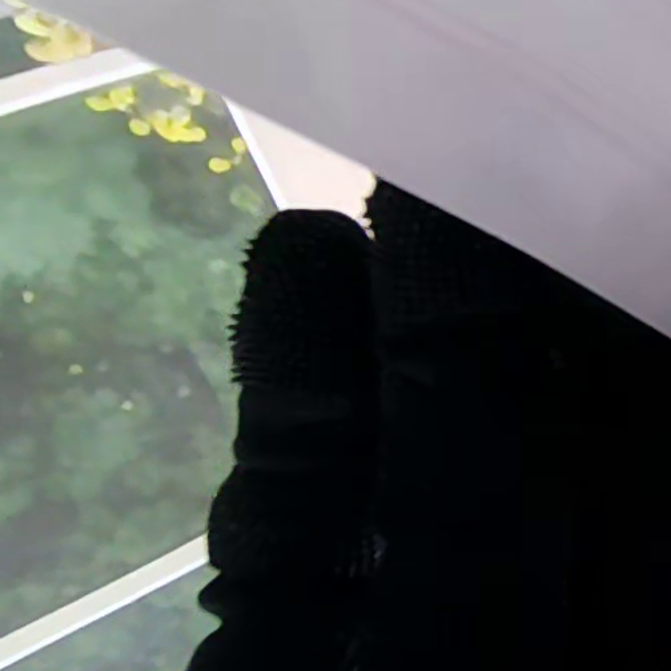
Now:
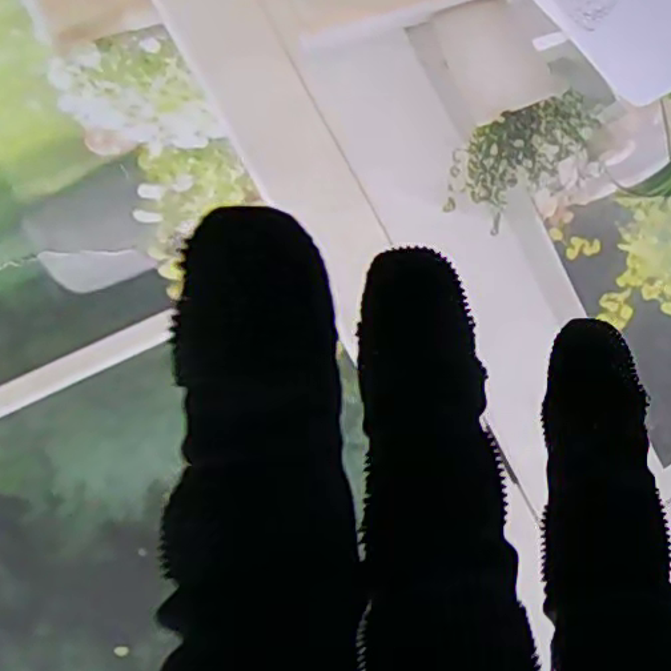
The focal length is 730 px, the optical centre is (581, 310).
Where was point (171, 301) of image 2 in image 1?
[32, 62]
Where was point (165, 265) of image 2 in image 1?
[26, 16]
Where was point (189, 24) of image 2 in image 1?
out of view
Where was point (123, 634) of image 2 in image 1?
out of view
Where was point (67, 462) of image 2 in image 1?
out of view
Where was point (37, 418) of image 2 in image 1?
out of view
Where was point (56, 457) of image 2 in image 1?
out of view
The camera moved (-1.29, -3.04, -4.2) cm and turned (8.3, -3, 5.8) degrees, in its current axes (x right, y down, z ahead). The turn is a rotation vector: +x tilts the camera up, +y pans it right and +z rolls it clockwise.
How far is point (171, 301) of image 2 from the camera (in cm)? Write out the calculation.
In image 1: (32, 62)
Lens distortion: too large to triangulate
Estimated depth ~ 35.8 cm
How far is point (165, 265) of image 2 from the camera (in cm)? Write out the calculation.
In image 1: (26, 16)
Lens distortion: too large to triangulate
Estimated depth ~ 35.9 cm
